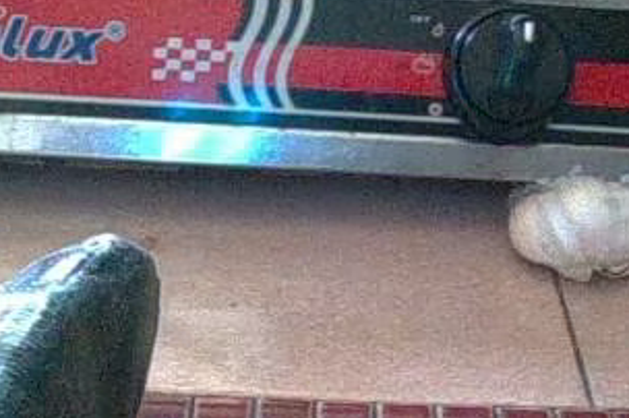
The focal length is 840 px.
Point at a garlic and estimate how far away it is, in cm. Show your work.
Location: (578, 226)
Edges: (585, 178), (585, 280)
Apparent span = 280 - 178 = 102 px
True span ≈ 3.7 cm
Distance from the camera = focal length · true span / apparent span = 840 · 3.7 / 102 = 30.5 cm
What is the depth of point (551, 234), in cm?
30.8
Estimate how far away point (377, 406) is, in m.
0.269
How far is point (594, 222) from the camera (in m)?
0.303
